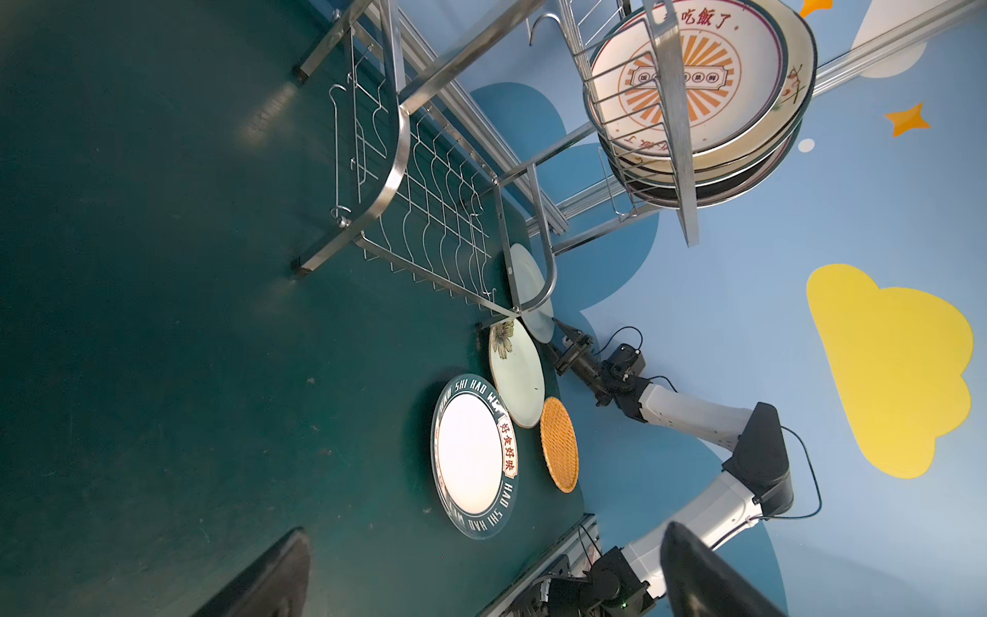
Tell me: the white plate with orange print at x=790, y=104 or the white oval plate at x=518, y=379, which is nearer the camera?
white plate with orange print
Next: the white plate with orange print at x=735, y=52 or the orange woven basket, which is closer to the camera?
white plate with orange print
